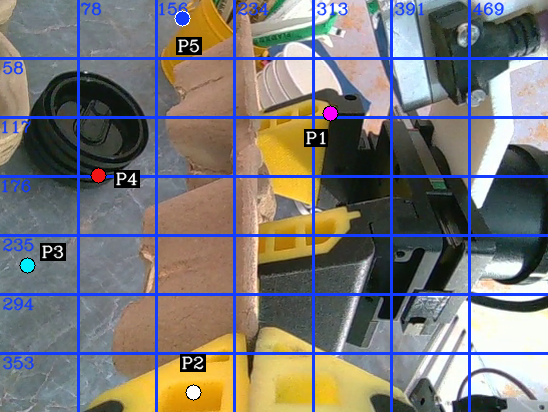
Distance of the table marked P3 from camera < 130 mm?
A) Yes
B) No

B

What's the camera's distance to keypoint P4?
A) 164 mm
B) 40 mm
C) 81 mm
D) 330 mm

D

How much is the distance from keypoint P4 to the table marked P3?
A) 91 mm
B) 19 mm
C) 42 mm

A

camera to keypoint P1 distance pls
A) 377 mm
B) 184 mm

B

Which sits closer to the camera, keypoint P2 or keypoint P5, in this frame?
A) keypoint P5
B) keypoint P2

B

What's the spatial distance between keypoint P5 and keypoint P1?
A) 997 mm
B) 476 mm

B

